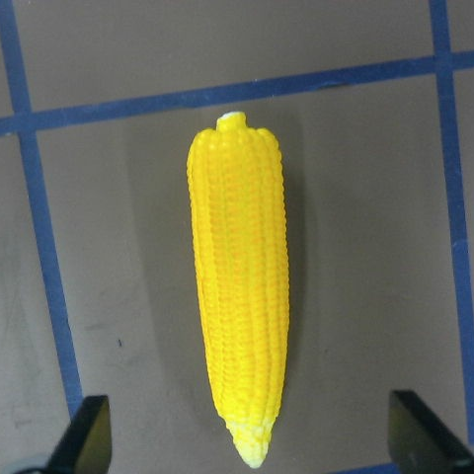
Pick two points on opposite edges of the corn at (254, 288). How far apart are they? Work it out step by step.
Physical size ~ 4.6 cm
Edges: (197, 293), (288, 286)
Size in the image = sqrt((288 - 197)**2 + (293 - 286)**2) = 91 px
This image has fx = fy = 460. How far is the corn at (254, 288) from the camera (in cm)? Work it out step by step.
Depth = focal length * physical size / size in the image = 460 * 4.6 / 91 = 23.3 cm
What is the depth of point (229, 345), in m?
0.228
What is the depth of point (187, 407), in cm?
27.4
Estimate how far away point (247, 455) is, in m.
0.246
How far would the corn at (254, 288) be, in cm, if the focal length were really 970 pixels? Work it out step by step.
Depth = focal length * physical size / size in the image = 970 * 4.6 / 91 = 49.0 cm
